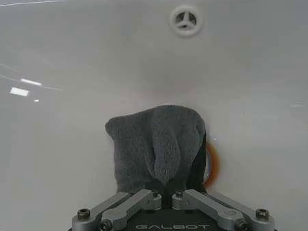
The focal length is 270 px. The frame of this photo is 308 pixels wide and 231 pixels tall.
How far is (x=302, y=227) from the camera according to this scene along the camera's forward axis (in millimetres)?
222

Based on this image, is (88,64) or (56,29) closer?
(56,29)

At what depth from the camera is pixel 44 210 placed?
25.0cm

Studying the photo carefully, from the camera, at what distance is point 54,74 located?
11.12 inches

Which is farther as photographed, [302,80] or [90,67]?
[90,67]

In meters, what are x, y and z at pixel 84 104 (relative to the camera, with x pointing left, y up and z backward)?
(0.076, 0.012, -0.288)

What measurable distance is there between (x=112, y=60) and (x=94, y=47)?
0.022m

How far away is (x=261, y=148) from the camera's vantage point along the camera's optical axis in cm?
25.9

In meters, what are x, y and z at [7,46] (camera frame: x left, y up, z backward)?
(0.148, 0.070, -0.266)

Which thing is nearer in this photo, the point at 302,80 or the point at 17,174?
the point at 302,80

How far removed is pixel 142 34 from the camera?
0.248 m

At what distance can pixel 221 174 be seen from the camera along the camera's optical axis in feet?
0.857

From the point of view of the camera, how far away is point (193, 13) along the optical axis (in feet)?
0.741

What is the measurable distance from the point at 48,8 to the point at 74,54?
0.156 feet

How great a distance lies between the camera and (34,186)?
0.857ft

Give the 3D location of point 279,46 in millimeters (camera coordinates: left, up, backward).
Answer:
(-107, 59, -230)

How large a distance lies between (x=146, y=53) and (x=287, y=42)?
0.125 m

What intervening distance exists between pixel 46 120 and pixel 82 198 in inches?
3.73

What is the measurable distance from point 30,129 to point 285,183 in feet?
0.858

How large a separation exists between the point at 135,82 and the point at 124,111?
3.5cm

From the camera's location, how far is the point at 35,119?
0.285m
